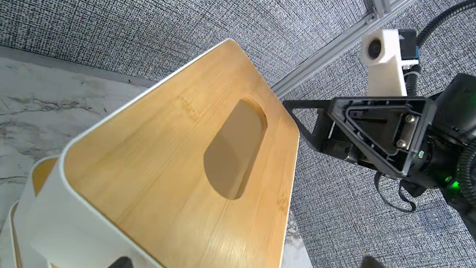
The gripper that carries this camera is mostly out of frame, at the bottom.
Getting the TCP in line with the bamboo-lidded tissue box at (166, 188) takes 34 millimeters to the left and 22 millimeters up.
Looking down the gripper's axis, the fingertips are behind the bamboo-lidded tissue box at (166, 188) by 21 millimeters.
